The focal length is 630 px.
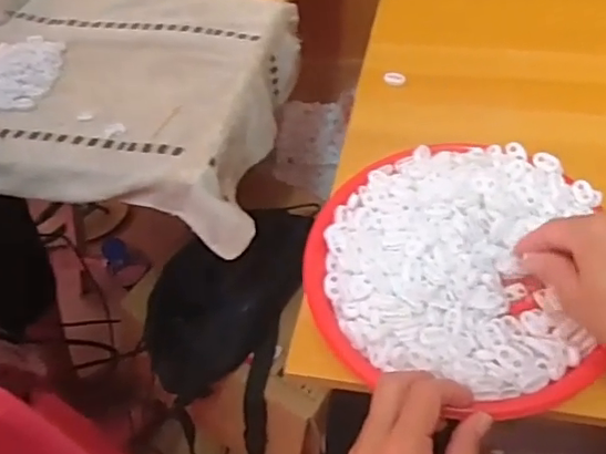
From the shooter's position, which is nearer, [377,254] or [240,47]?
[377,254]

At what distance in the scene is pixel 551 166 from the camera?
50.4 centimetres

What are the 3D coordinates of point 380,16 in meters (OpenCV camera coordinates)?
(0.094, -0.254, 0.732)

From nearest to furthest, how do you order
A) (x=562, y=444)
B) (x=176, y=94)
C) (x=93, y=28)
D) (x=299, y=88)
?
(x=176, y=94)
(x=93, y=28)
(x=562, y=444)
(x=299, y=88)

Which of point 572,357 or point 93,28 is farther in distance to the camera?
point 93,28

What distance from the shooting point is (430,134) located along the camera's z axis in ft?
1.985

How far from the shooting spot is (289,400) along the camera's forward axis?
744 millimetres

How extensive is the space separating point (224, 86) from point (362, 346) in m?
0.338

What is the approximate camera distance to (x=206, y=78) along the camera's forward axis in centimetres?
67.1

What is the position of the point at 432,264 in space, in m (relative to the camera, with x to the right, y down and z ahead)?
(0.099, 0.028, 0.474)

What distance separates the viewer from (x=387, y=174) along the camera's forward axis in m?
0.521

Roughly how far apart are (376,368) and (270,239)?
0.374m

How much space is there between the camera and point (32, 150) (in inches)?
25.13

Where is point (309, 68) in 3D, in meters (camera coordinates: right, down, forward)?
(0.015, -0.320, 1.240)

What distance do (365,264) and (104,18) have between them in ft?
1.608

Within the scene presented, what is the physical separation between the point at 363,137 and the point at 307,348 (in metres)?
0.223

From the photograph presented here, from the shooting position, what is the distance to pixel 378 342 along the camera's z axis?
0.443 m

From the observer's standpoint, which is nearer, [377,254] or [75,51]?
[377,254]

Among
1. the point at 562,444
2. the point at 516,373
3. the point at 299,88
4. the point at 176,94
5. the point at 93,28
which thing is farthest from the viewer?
the point at 299,88

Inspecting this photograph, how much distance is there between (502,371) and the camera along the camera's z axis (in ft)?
1.404

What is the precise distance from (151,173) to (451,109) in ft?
0.991

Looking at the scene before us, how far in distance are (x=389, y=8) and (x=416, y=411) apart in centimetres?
51.9

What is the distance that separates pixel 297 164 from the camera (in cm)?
119.7
